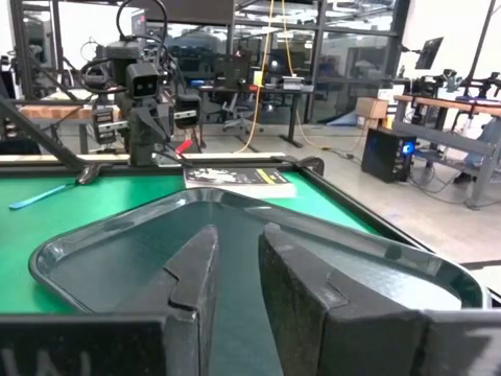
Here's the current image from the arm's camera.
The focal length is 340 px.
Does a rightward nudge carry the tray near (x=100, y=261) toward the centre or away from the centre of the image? toward the centre
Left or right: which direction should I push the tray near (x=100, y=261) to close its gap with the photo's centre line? right
